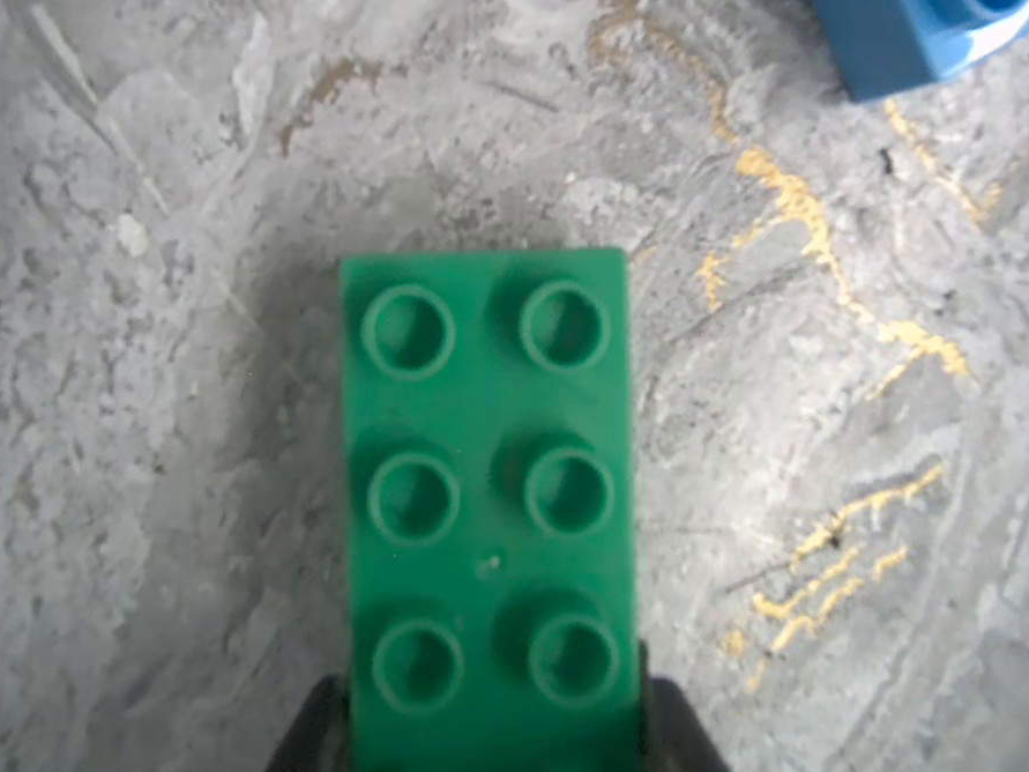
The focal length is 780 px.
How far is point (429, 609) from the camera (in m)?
0.08
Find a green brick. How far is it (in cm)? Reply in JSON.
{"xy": [487, 344], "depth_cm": 8.2}
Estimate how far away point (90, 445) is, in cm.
10.7
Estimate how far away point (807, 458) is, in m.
0.11
